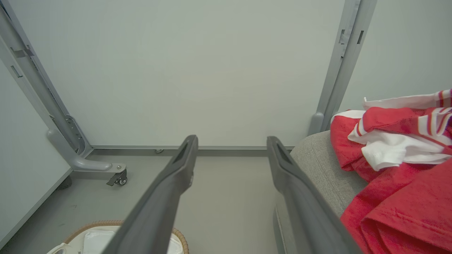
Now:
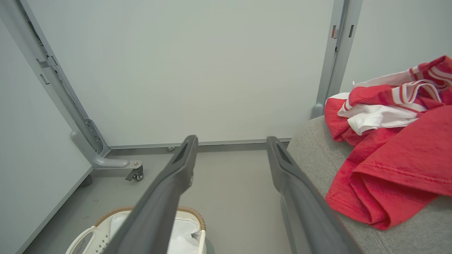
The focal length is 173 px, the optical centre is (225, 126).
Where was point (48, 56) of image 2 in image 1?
[25, 45]
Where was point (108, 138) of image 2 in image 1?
[90, 136]
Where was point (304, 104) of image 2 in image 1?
[303, 112]
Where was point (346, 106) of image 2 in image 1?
[359, 129]
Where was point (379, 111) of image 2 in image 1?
[402, 145]
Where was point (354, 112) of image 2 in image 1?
[368, 138]
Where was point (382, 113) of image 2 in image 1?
[406, 148]
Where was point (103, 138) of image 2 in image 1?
[85, 136]
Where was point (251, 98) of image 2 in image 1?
[247, 103]
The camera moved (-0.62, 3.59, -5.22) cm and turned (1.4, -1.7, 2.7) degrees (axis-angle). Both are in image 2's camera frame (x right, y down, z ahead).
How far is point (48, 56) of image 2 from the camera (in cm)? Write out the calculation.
Same point in image 1: (25, 45)
Lens distortion: too large to triangulate
Depth ≈ 57.8 cm
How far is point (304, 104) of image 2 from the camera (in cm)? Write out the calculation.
Same point in image 1: (303, 112)
Lens distortion: small
Corrected for the turn = (303, 112) rotated by (-1.4, 1.7, -2.7) degrees = (308, 112)
Parallax in y = 112 - 104 = 8 px, too small to triangulate
Depth ≈ 66.4 cm
